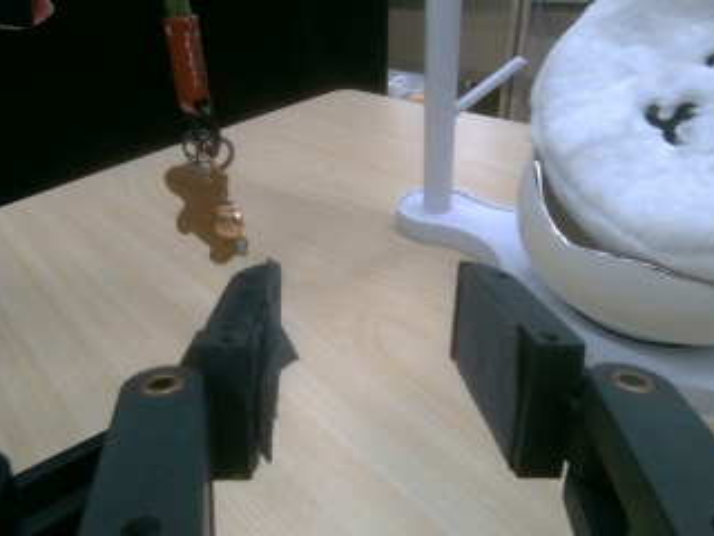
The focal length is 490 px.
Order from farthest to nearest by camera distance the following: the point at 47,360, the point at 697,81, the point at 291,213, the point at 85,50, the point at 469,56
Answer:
the point at 469,56 → the point at 85,50 → the point at 291,213 → the point at 47,360 → the point at 697,81

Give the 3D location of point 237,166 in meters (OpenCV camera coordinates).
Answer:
(-0.117, -0.099, 0.468)

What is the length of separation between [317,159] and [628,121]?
0.311m

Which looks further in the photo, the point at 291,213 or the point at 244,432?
the point at 291,213

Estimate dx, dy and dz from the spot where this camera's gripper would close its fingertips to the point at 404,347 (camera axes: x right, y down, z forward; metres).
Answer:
(0.024, 0.035, 0.145)

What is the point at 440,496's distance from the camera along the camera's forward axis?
18.9 cm

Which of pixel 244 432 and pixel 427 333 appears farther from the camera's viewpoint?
pixel 427 333

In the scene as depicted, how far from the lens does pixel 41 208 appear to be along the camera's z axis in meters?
0.409

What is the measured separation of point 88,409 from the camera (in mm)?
228

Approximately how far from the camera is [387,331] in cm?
26.8

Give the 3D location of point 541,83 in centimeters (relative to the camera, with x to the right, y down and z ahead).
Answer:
(8.9, -8.9, 24.0)

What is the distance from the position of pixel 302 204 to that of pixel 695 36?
269 mm

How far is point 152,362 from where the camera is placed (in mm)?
254

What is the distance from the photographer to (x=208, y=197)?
0.234 metres

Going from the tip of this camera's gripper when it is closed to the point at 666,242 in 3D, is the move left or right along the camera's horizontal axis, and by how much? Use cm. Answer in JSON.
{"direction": "right", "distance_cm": 10.8}

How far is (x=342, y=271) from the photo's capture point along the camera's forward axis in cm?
31.6

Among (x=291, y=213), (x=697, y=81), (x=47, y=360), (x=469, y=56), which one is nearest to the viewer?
(x=697, y=81)

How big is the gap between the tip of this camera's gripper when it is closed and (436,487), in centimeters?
11.6

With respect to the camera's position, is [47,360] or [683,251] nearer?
[683,251]

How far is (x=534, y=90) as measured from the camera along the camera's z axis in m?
0.244

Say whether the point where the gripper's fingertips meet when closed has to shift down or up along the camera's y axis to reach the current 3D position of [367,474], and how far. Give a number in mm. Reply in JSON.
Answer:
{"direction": "down", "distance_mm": 78}

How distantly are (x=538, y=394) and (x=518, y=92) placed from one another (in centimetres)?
174.1

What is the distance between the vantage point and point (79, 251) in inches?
13.78

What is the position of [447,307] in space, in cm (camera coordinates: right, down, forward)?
(5.1, 2.2, 28.2)

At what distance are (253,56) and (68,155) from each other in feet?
1.333

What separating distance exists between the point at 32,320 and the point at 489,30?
169.8 centimetres

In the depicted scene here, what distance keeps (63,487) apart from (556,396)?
0.069 metres
